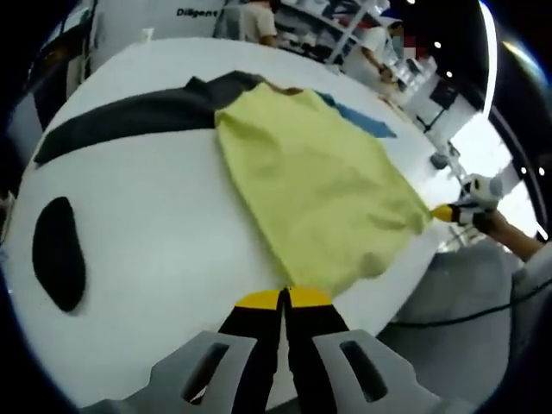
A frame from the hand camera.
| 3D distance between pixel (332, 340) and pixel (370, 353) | 1.7 cm |
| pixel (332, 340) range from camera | 5.7 cm |
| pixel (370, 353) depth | 4.6 cm |
